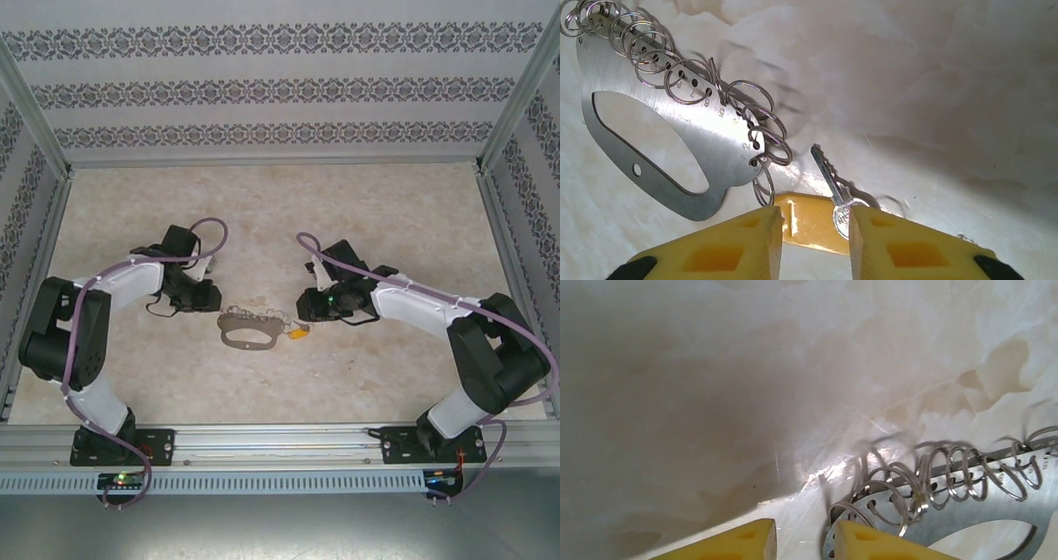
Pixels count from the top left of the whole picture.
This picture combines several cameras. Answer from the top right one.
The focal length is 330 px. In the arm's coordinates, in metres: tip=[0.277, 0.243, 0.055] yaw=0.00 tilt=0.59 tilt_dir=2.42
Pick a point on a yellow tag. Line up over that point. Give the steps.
Yellow tag: at (810, 223)
Spot straight below the gripper: (865, 176)
Offset right in the image ≈ -0.025 m
Offset up in the image ≈ -0.024 m
Image right, in the arm's axes = (cos(yaw), sin(yaw)) = (cos(0.00), sin(0.00)) = (1.000, 0.000)
Image up, in the arm's axes = (-sin(yaw), cos(yaw)) = (0.000, 1.000)
Move = offset right × image right + offset up × image up = -0.025 × (1.000, 0.000) + (-0.024) × (0.000, 1.000) = (-0.025, -0.024) m
New position = tip + move = (0.277, 0.243) + (-0.025, -0.024) = (0.252, 0.219) m
Distance to move = √((-0.025)² + (-0.024)²) = 0.035 m
Lined up already (within 0.02 m)? 0.035 ≥ 0.02, so no
